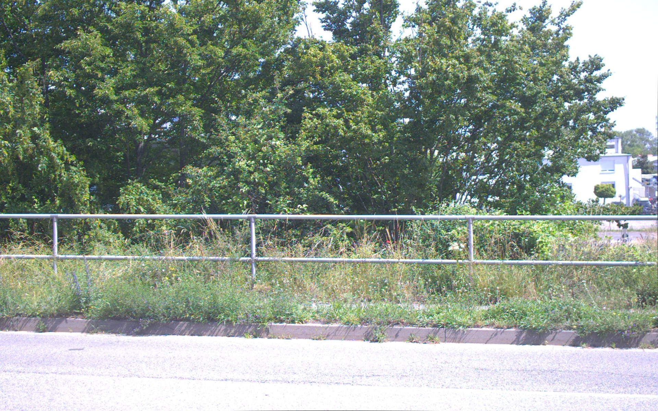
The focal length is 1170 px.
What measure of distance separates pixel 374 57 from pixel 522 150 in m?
3.64

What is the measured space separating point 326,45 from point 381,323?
7010 mm

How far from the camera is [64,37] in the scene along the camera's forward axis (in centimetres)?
2042

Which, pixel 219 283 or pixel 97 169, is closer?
pixel 219 283

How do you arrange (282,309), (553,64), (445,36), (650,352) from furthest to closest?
(553,64)
(445,36)
(282,309)
(650,352)

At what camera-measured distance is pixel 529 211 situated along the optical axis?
18.9m

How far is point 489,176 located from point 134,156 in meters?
6.99

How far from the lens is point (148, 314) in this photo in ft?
43.7

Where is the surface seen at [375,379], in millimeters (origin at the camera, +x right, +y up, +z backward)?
(410, -1485, -9830)

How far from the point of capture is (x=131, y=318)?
13.4m

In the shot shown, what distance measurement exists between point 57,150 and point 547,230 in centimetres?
775

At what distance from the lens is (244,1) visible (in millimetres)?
19877

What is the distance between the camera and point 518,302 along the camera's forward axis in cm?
1289

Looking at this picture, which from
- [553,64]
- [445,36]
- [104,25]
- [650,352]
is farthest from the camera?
[104,25]

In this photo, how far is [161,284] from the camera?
16434mm

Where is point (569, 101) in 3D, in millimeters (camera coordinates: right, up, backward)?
(3736, 1517, -18046)

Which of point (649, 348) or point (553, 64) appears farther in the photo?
point (553, 64)

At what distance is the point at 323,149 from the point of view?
1748cm

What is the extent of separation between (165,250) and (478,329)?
24.2 ft

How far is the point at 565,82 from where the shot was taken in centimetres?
2148

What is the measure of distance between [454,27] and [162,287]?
6.27 meters

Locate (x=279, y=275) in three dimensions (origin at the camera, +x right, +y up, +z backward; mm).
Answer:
(-662, -1026, -16248)

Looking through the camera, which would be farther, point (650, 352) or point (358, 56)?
point (358, 56)
